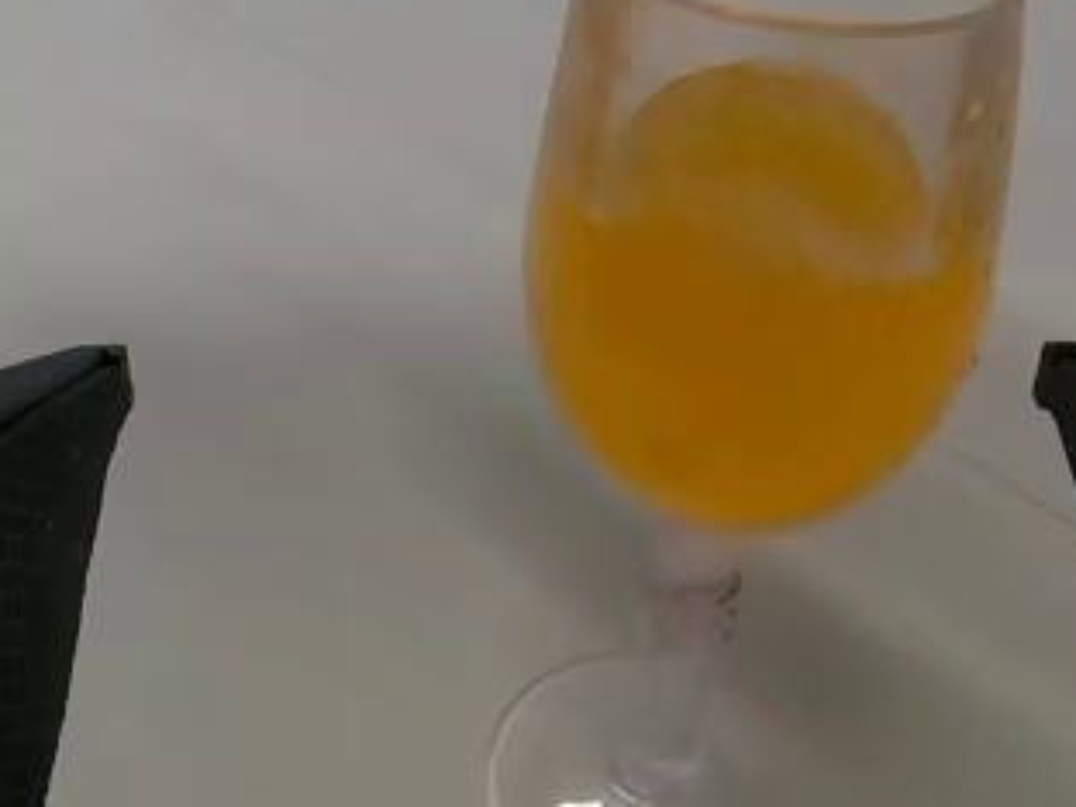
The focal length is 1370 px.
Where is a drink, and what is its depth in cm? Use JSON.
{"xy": [753, 284], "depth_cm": 17.2}
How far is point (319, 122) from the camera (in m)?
0.516
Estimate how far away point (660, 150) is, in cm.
17.4
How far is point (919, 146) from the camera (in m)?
0.167
